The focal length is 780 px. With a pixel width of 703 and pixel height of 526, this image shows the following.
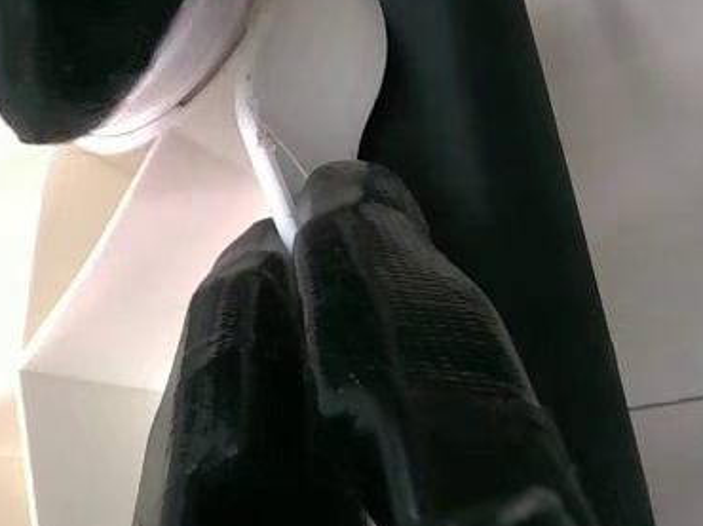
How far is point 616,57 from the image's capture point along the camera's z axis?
2.852 feet

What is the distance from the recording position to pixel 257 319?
70 millimetres

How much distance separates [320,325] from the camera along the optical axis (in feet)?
0.21

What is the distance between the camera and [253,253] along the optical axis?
0.261 feet

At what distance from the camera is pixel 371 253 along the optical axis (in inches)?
2.64

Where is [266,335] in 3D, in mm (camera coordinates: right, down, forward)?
(-8, 6, 69)

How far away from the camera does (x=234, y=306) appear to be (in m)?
0.07

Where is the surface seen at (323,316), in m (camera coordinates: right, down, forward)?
(-0.002, 0.004, 0.064)

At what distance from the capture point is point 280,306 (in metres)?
0.07

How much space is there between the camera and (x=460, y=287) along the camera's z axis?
6.6 centimetres

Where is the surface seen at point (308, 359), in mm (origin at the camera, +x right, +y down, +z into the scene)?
(-4, 8, 65)

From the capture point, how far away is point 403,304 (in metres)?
0.06

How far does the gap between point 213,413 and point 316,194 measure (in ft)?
0.08
